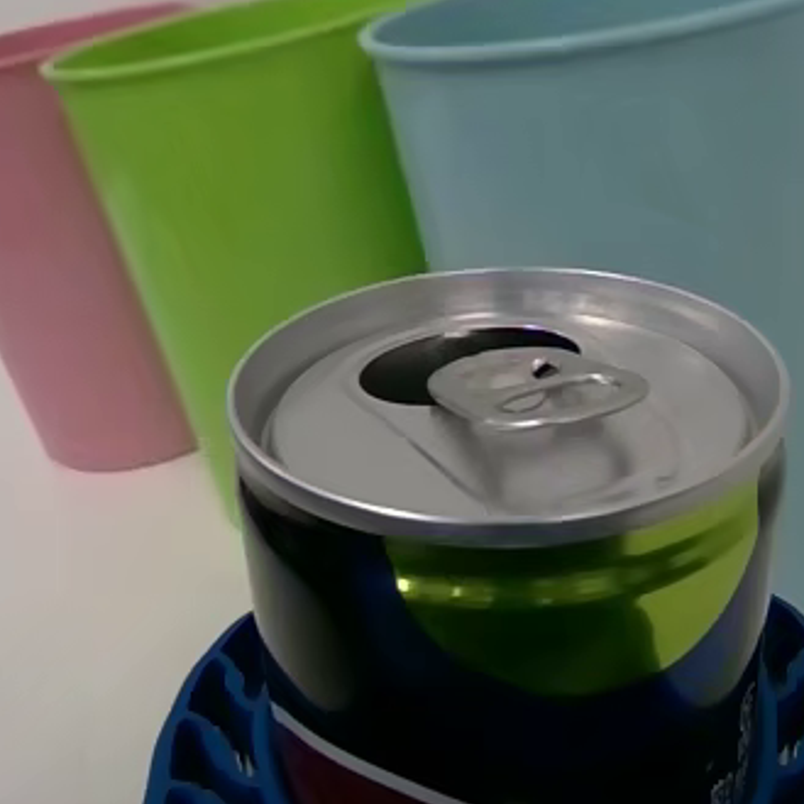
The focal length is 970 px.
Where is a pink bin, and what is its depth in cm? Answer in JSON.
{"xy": [15, 201], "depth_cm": 45.1}
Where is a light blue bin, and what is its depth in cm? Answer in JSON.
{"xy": [736, 125], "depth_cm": 24.2}
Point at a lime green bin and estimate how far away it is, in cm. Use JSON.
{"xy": [235, 174], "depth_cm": 34.6}
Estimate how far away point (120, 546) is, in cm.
45.5
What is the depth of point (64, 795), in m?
0.327
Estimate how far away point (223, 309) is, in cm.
37.4
